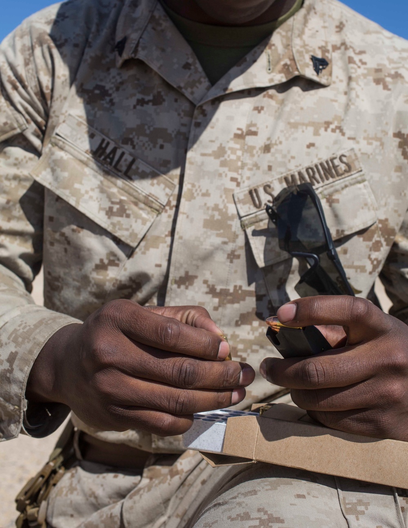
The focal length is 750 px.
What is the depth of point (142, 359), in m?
0.524
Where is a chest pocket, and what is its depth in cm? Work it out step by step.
Location: (103, 180)
Edge pixels: (50, 143), (156, 217)
Span in the image = sqrt((156 - 50)^2 + (217 - 143)^2) = 129 px
True span: about 11.6 cm
Distance = focal length * true span / span in the image = 750 * 11.6 / 129 = 67.4 cm
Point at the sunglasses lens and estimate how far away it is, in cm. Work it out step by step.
Location: (299, 223)
Edge pixels: (287, 191), (310, 251)
Span in the image = sqrt((310 - 287)^2 + (251 - 191)^2) = 64 px
True span: about 5.6 cm
Distance = focal length * true span / span in the image = 750 * 5.6 / 64 = 65.6 cm
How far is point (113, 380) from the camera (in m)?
0.529
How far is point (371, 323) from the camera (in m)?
0.513
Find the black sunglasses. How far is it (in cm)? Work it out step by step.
Location: (308, 241)
Edge pixels: (286, 188), (331, 294)
Span in the image = sqrt((331 - 286)^2 + (294 - 188)^2) = 115 px
True span: about 9.8 cm
Distance = focal length * true span / span in the image = 750 * 9.8 / 115 = 63.9 cm
